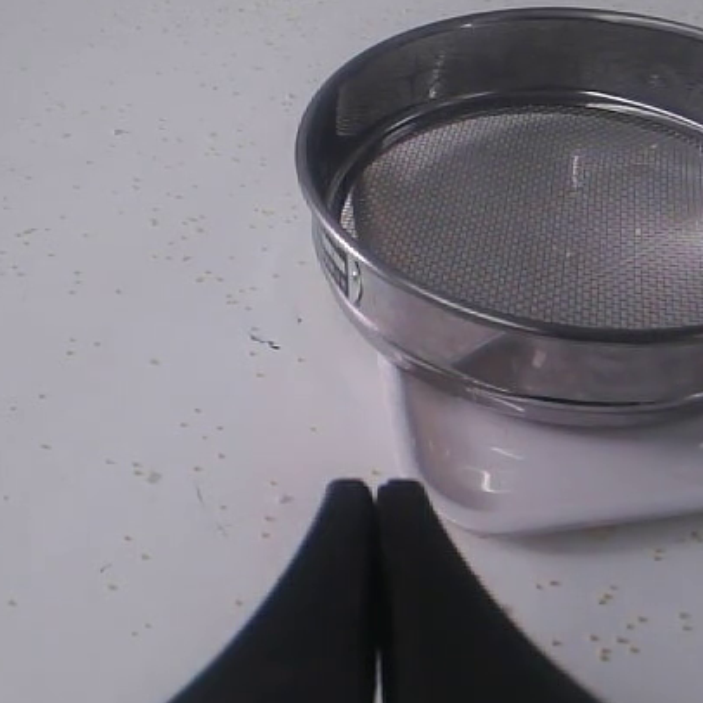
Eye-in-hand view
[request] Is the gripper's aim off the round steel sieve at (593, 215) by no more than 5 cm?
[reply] no
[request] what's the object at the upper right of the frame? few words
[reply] a metal mesh sieve
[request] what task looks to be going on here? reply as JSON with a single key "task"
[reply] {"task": "sifting small grains or seeds"}
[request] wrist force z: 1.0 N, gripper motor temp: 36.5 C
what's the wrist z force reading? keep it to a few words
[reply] 1.0 N
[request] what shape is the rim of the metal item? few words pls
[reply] round, a circular ring
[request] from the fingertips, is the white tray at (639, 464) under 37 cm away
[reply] yes
